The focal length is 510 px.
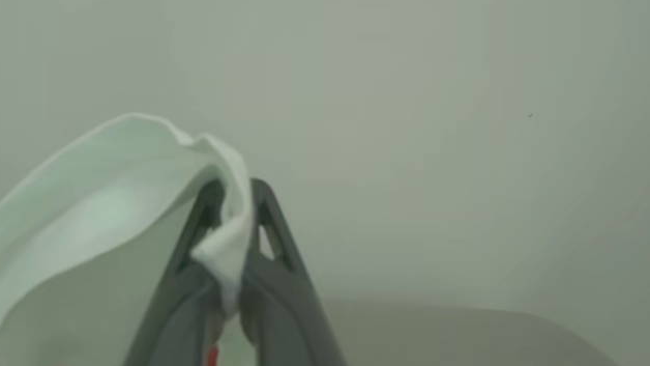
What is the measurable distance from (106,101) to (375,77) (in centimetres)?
28.8

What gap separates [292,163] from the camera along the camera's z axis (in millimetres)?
574

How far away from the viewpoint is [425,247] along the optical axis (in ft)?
2.338

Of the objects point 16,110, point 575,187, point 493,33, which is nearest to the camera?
point 16,110

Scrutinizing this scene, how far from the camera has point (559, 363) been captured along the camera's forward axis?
23.40 inches

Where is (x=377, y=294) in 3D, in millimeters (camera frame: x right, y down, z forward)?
(69, 154, 715)

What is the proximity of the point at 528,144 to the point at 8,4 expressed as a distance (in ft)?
2.037

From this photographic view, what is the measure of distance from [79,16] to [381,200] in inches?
15.95

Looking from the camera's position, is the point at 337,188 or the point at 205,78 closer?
the point at 205,78

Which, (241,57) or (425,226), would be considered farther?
(425,226)

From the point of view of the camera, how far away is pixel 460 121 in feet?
2.112

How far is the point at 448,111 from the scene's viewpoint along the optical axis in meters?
0.630

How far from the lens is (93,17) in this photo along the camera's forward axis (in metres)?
0.427

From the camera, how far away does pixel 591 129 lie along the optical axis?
2.414ft

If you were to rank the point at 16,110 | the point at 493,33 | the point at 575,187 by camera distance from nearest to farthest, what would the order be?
the point at 16,110 < the point at 493,33 < the point at 575,187

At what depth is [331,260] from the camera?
2.161 feet

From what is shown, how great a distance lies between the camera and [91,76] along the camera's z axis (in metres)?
0.446

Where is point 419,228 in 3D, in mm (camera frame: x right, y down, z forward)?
(120, 60, 693)

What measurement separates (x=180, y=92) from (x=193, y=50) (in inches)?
1.72

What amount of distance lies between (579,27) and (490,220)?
0.260 metres

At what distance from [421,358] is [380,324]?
50 mm

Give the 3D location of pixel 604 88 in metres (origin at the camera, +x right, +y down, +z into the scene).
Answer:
(0.352, -0.120, 0.712)

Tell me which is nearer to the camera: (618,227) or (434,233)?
(434,233)
